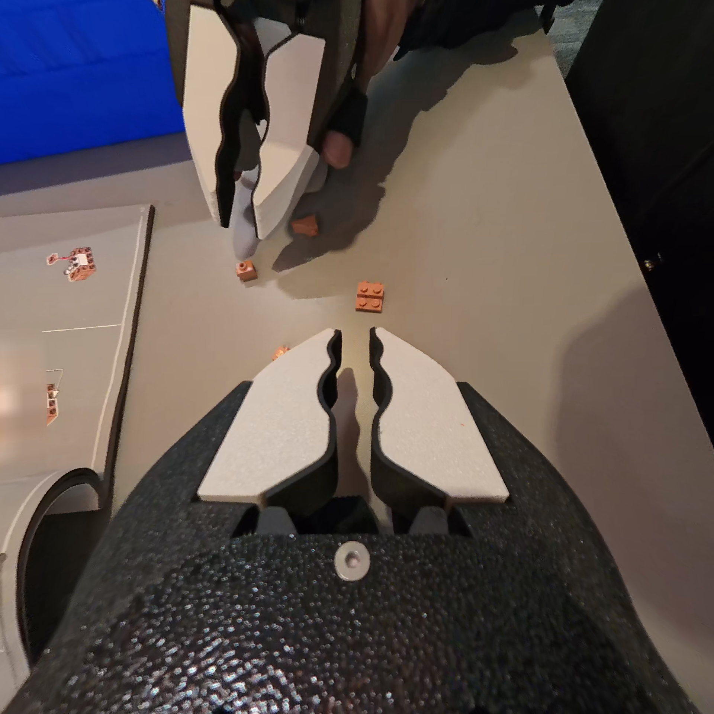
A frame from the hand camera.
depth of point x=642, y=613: 5.3in
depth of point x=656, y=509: 5.8in
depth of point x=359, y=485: 6.1in
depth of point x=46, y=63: 7.2in
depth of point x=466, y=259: 7.7in
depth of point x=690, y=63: 6.6in
